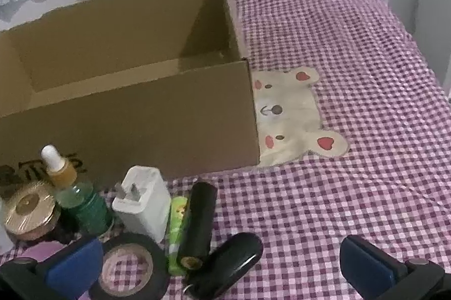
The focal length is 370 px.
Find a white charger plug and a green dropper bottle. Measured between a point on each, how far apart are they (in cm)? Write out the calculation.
White charger plug: at (144, 202), depth ~ 26.3 cm
Green dropper bottle: at (77, 194), depth ~ 26.7 cm
Difference in the image plane ~ 5.4 cm
Depth difference = 26.7 - 26.3 = 0.4 cm
Total distance = sqrt(difference in the image plane**2 + depth difference**2) = sqrt(5.4**2 + 0.4**2) = 5.4 cm
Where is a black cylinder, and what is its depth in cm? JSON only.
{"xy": [198, 226], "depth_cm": 26.6}
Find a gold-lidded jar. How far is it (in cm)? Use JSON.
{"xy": [30, 211], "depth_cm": 27.4}
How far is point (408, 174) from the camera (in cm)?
29.4
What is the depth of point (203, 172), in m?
0.329
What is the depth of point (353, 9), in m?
0.493
